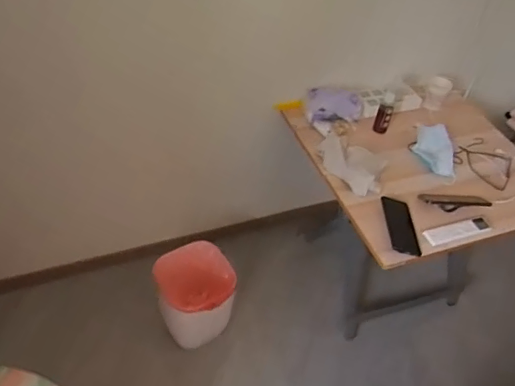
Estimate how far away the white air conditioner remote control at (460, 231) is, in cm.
119.3
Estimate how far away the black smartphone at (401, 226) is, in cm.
118.1
